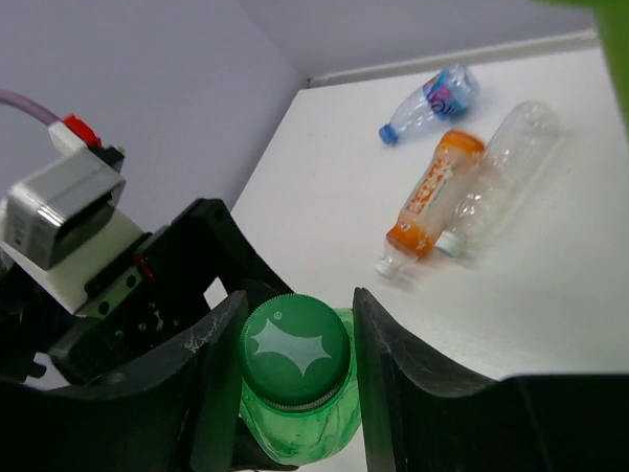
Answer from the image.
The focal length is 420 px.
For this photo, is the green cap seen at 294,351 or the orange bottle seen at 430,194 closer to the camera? The green cap
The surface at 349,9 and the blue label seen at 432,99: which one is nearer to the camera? The blue label seen at 432,99
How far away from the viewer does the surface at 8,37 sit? Approximately 66.0 cm
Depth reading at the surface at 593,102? Approximately 51.1 cm
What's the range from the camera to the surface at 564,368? Approximately 39.6 cm
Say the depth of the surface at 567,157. Approximately 49.7 cm
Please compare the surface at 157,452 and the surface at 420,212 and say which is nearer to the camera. The surface at 157,452
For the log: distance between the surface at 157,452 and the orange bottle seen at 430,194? Approximately 50.1 cm
